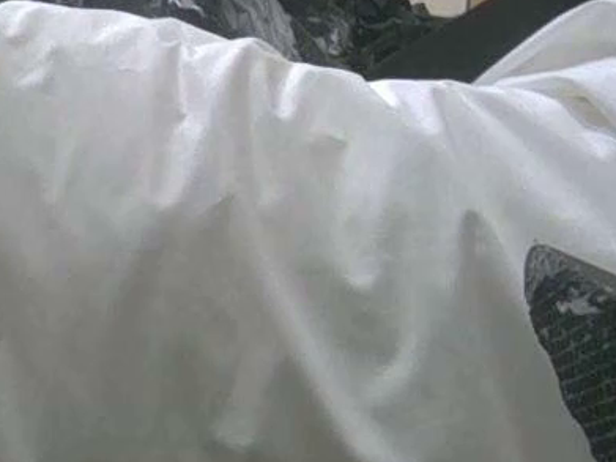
the point at (x=615, y=115) vs the point at (x=164, y=279) closest: The point at (x=164, y=279).
camera-nearest of the point at (x=528, y=435) and the point at (x=571, y=81): The point at (x=528, y=435).
the point at (x=337, y=358) distance from viewpoint: 33.7 cm.
range to the point at (x=415, y=149): 37.3 cm.
real distance the point at (x=528, y=435) to the point at (x=571, y=81): 13.6 cm.
measured depth of the point at (x=530, y=150): 38.3 cm.
